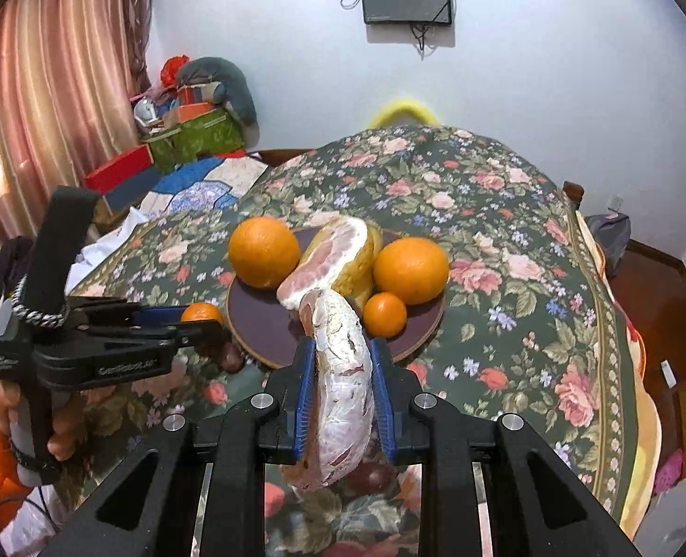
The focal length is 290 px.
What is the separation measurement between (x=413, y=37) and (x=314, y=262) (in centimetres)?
133.9

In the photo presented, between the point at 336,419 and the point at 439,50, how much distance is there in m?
1.44

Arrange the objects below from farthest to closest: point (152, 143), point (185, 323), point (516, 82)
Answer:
point (152, 143) > point (516, 82) > point (185, 323)

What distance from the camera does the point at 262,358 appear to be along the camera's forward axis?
0.647 feet

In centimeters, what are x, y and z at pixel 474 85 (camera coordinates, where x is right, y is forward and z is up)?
(60.2, 100.0, 87.6)

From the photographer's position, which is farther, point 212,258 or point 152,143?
point 152,143

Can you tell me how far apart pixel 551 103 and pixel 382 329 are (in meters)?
1.43

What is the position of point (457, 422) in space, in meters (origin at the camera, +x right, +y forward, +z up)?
(0.030, 0.064, -0.037)

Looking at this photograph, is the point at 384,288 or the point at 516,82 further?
the point at 516,82

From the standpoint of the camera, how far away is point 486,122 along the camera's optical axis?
1101 millimetres

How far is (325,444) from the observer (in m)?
0.09

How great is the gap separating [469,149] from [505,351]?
45.7 centimetres

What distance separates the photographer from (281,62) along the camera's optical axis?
3.937ft

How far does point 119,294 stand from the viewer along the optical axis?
305mm

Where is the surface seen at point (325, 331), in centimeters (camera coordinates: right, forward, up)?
(-0.7, 11.0, -2.0)

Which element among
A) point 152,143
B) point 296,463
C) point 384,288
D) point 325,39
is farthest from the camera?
point 152,143

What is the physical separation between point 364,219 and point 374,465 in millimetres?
301

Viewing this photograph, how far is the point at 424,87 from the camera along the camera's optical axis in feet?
3.60

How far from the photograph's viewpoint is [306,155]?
0.65 m

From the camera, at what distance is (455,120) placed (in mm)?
1158

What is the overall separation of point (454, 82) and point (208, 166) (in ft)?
3.69

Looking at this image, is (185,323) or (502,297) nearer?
(185,323)

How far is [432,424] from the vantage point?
0.214ft
